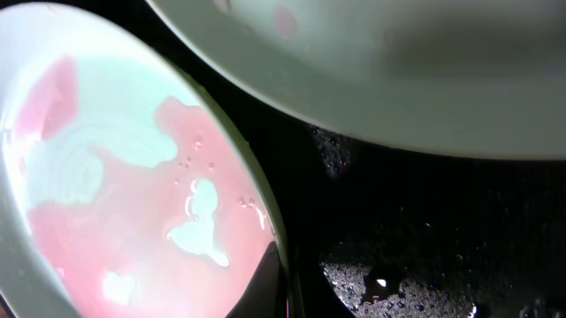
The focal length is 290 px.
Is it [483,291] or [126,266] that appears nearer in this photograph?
[483,291]

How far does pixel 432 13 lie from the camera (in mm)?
67

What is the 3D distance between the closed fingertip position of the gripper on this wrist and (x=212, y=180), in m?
0.04

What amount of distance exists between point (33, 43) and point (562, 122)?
17.7 cm

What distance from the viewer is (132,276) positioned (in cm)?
13.5

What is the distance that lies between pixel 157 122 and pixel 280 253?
6.7cm

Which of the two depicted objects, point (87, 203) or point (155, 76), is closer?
point (155, 76)

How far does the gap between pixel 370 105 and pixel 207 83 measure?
57 mm

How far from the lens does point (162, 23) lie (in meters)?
0.10

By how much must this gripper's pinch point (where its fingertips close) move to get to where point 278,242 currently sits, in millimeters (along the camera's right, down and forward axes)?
(0, -9, -7)

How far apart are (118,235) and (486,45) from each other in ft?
0.50

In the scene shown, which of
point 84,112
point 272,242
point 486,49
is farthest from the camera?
point 84,112

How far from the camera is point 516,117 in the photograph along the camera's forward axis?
6.5cm

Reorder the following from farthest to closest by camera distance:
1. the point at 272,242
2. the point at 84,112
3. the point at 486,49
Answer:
the point at 84,112, the point at 272,242, the point at 486,49

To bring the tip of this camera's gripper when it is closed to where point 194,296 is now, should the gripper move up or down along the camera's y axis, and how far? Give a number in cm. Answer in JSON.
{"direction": "down", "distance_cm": 2.4}

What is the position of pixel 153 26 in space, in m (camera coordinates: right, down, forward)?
(-0.045, -0.047, 0.101)

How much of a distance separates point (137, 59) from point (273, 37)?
5.4 cm

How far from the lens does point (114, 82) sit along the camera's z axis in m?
0.11

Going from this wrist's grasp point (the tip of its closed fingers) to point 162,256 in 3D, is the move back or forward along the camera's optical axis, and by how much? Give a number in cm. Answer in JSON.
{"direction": "forward", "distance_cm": 2.9}

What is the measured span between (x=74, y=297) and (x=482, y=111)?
0.658ft

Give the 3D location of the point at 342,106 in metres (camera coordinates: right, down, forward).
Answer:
(0.017, -0.014, 0.078)

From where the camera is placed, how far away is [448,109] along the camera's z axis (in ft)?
0.23

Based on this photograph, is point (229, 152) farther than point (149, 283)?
No

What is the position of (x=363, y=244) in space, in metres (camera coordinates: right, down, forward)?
(0.026, 0.027, 0.090)

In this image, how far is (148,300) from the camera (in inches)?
5.25

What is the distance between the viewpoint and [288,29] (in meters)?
0.08

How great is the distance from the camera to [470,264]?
79mm
